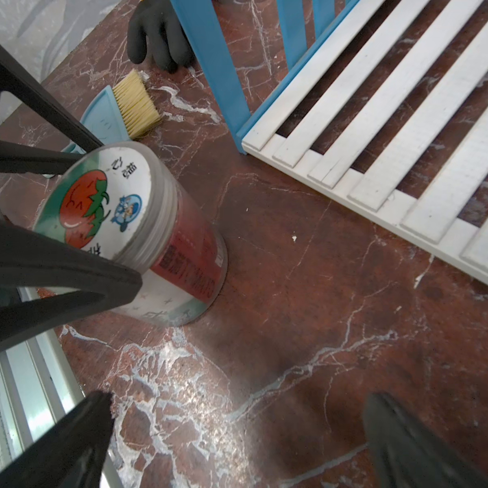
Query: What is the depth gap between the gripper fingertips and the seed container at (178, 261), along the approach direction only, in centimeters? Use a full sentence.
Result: Along the tool axis, the seed container at (178, 261) sits beyond the tool tip by 6.4 cm.
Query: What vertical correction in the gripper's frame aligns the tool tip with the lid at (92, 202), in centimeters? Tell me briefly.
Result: Go 4.4 cm up.
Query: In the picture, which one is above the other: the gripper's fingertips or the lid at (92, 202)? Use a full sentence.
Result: In the picture, the lid at (92, 202) is above the gripper's fingertips.
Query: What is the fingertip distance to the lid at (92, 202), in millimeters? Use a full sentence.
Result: Right now, the lid at (92, 202) is 112 mm from the gripper tips.
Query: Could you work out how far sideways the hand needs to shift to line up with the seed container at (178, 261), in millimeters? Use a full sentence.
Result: In the left-right direction, the seed container at (178, 261) is displaced from the claw by 33 mm left.
